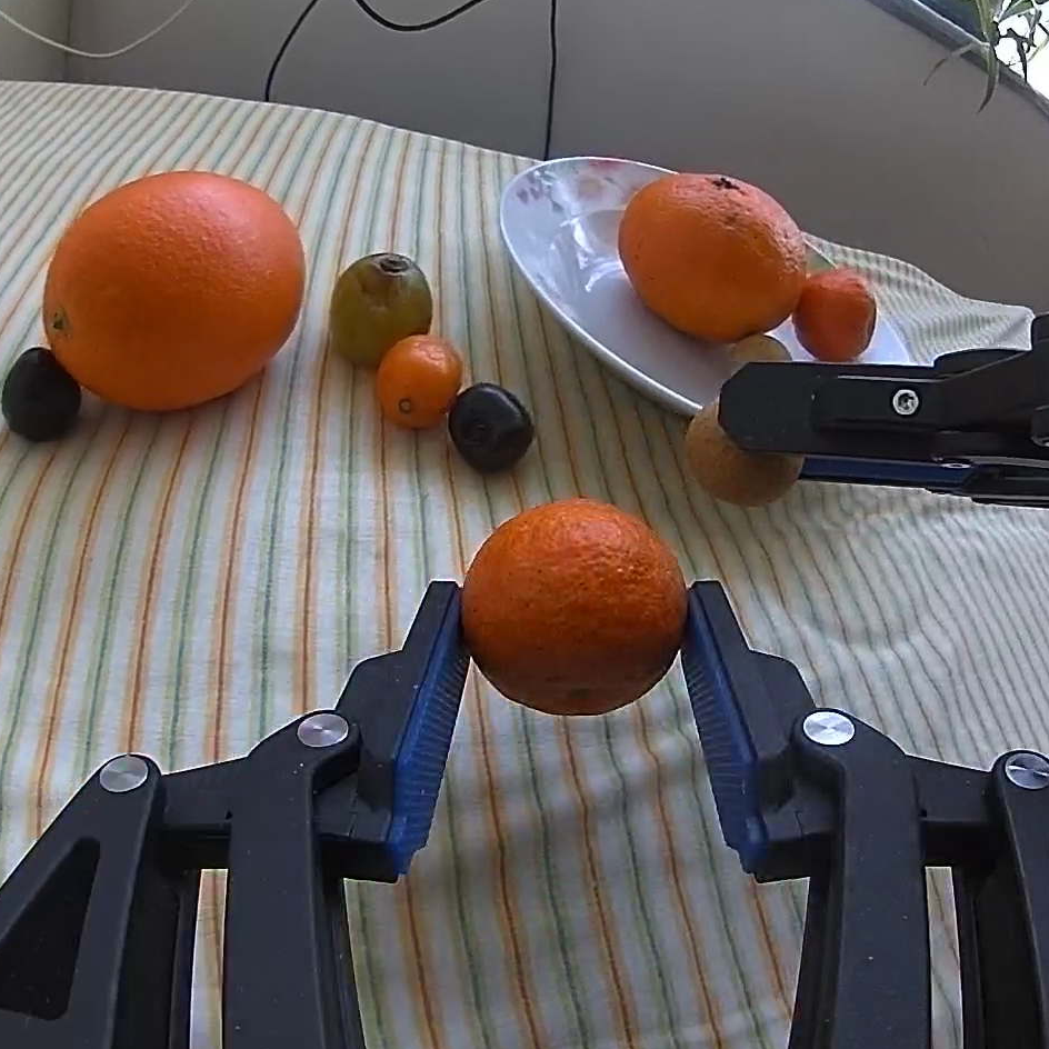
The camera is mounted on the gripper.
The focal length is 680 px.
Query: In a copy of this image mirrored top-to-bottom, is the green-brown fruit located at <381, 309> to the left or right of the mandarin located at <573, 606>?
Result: left
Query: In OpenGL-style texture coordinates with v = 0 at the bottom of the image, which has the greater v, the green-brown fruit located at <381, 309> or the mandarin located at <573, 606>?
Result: the green-brown fruit
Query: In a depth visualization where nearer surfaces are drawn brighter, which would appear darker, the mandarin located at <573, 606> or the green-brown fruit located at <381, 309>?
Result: the green-brown fruit
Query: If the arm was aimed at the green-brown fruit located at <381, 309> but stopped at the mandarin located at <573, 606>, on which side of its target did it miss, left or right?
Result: right
